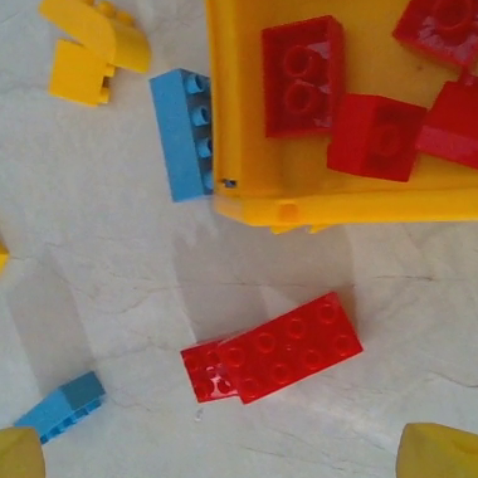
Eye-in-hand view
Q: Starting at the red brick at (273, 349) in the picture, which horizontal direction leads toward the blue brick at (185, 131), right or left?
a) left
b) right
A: a)
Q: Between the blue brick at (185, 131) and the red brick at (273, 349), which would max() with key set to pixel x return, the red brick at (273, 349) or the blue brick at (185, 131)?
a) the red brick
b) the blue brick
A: a)
